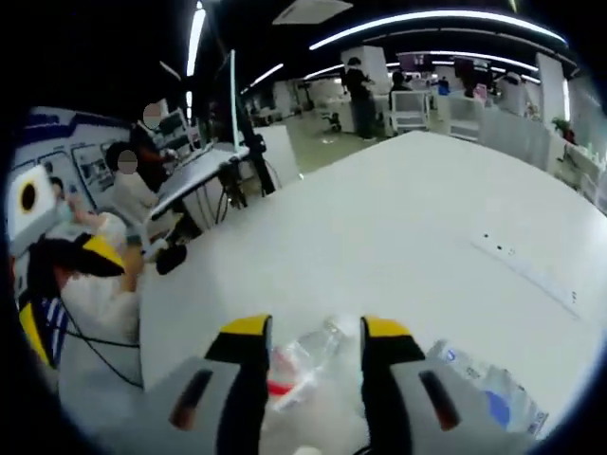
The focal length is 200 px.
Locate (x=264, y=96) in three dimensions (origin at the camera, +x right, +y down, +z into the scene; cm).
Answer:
(-129.3, -363.5, 434.4)

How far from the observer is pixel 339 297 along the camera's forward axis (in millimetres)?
244

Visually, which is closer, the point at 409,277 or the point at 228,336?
the point at 228,336

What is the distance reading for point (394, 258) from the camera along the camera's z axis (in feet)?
0.879

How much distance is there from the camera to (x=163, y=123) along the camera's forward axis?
296.5cm

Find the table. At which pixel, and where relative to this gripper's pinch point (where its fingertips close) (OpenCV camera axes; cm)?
(398, 218), offset (14.3, -7.8, 20.2)

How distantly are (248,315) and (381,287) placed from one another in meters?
0.184

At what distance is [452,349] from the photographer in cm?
12.8

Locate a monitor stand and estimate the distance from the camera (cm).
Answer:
(259, 169), 59.0 cm

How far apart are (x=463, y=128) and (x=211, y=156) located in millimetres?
2243

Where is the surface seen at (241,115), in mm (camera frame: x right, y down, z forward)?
(-196, -322, 459)

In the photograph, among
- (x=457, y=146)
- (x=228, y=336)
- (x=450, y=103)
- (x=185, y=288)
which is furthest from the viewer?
(x=450, y=103)

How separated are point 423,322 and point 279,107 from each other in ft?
18.555

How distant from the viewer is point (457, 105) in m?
1.380

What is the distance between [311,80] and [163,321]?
579.9cm

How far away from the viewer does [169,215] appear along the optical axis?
120.5cm

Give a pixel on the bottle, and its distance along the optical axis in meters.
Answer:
(296, 365), 0.138 meters

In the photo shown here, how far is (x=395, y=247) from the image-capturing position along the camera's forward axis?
11.09 inches

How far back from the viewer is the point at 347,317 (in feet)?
0.718

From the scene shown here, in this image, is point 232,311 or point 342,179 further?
point 342,179
